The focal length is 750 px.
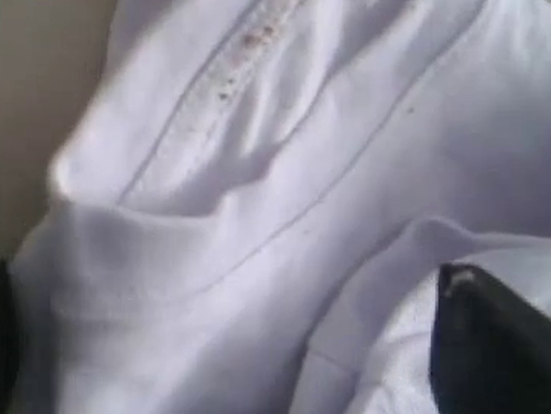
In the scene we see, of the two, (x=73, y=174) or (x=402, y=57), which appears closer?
(x=73, y=174)

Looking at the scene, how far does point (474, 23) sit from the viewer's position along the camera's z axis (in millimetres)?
199

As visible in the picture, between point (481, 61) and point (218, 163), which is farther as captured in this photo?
point (481, 61)

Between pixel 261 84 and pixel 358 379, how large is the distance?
0.239ft

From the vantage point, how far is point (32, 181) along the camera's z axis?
13.3cm

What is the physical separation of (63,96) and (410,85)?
0.10 meters

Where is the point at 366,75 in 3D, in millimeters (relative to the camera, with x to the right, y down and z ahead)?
(23, -33, 187)

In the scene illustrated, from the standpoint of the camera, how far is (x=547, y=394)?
8.9 centimetres

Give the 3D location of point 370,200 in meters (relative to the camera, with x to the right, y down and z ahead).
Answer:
(0.024, -0.002, 0.193)

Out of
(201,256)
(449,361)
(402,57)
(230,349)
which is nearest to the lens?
(449,361)

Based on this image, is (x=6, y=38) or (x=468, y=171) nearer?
(x=6, y=38)

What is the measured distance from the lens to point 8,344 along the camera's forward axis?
11.9 cm

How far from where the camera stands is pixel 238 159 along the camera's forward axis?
5.95 inches

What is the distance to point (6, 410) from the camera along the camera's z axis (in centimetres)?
12.0

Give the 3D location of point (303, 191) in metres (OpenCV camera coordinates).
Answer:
(0.006, -0.004, 0.172)

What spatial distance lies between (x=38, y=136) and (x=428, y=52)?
0.11 meters

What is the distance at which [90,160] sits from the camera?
0.12 meters

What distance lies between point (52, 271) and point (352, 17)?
0.325ft

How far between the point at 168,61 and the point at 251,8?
2.1 cm

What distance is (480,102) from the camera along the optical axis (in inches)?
8.45

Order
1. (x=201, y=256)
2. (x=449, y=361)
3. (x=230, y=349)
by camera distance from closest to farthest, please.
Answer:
(x=449, y=361)
(x=201, y=256)
(x=230, y=349)

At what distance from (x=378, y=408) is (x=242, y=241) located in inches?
2.25

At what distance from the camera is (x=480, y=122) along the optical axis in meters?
0.22
